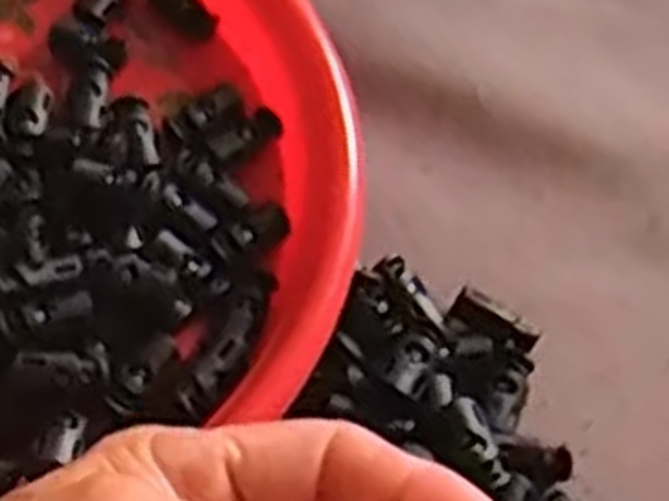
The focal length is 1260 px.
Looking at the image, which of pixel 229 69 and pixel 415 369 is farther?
pixel 229 69

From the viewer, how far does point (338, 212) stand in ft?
1.245

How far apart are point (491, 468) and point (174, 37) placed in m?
0.177

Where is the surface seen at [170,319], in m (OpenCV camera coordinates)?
(-0.049, 0.021, 0.377)

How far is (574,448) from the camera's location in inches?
15.24

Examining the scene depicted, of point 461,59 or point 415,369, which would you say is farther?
point 461,59

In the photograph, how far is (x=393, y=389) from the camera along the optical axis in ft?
1.220

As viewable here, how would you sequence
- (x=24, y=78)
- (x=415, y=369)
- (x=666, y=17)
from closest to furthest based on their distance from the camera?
(x=415, y=369) < (x=24, y=78) < (x=666, y=17)

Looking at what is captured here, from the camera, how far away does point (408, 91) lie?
0.430 meters

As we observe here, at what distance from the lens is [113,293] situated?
1.213 feet

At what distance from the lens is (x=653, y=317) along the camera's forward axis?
0.408 metres

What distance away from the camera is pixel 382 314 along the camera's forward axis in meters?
0.389

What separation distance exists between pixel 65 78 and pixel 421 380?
6.12 inches

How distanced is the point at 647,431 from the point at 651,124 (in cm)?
10.7

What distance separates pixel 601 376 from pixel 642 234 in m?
0.052

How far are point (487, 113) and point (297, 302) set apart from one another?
107 mm

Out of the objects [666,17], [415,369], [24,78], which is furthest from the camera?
[666,17]

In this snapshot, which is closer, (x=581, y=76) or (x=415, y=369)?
(x=415, y=369)

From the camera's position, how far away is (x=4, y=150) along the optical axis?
1.268 feet

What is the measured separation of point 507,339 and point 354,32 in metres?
0.120

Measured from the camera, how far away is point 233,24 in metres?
0.424

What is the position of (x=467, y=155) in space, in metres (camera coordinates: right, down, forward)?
(0.044, -0.032, 0.425)

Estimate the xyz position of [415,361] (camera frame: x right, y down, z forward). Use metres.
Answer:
(0.023, 0.032, 0.371)
